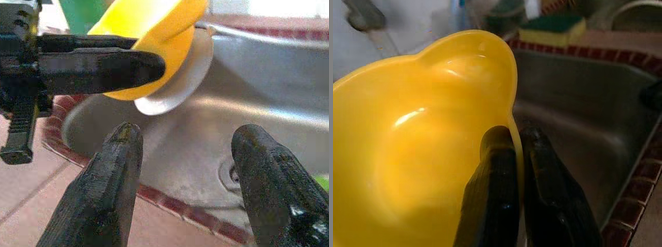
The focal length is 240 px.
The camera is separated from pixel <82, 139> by 28.0 cm.
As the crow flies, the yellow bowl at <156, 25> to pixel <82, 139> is 18.7 cm.
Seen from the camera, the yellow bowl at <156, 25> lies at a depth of 13.7 cm.
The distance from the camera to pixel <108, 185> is 6.3 cm.
